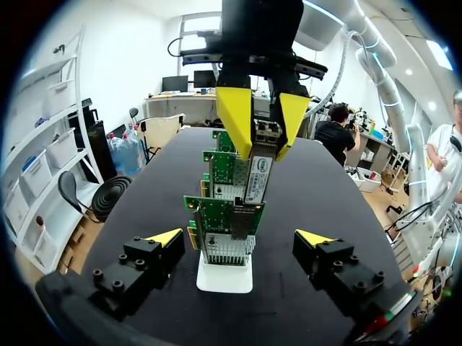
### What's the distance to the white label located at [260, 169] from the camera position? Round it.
4 in

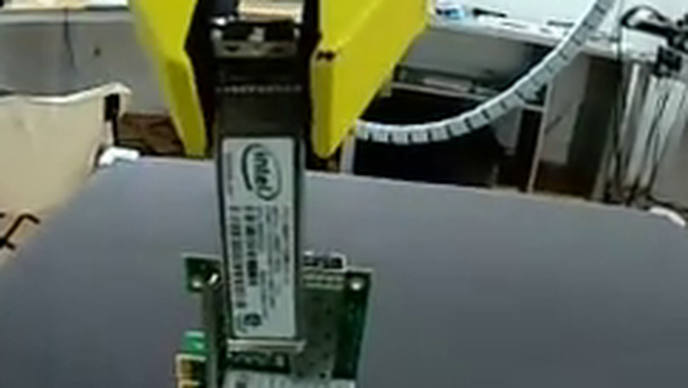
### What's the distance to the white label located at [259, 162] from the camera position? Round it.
4 in

